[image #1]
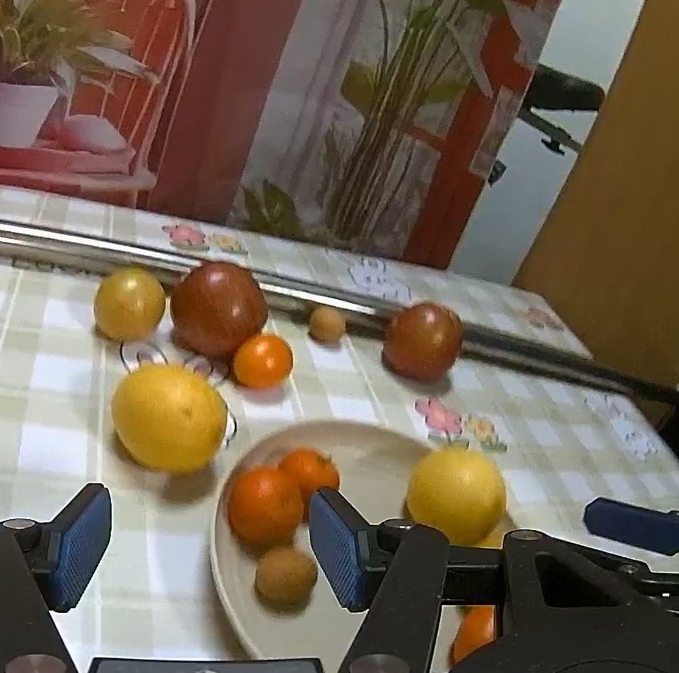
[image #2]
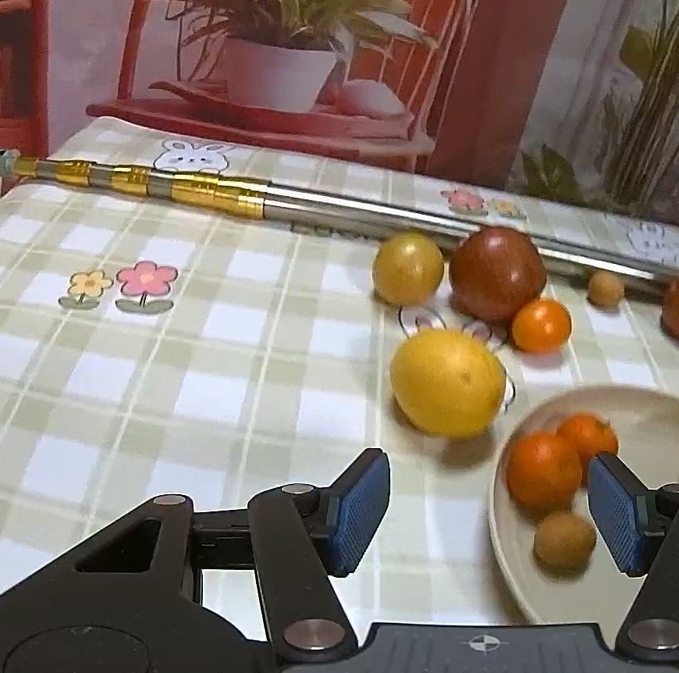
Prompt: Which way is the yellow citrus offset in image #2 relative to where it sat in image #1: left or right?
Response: right

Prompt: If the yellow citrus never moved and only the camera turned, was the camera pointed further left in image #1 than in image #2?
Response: no

